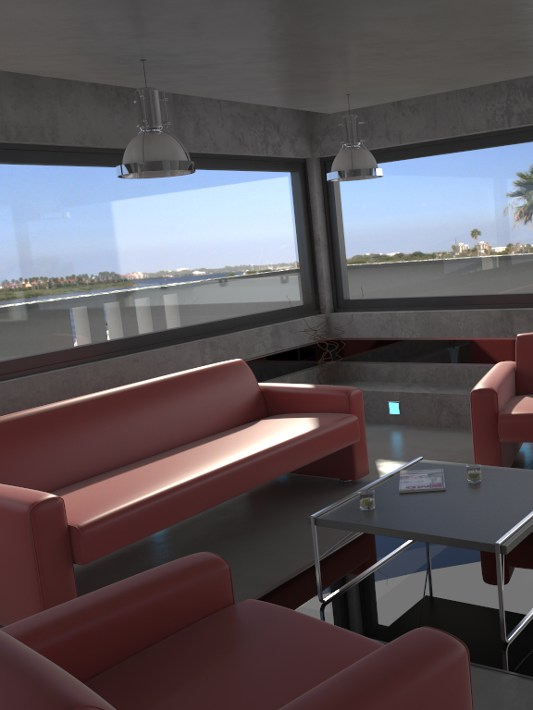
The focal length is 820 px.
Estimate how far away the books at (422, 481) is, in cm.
418.3
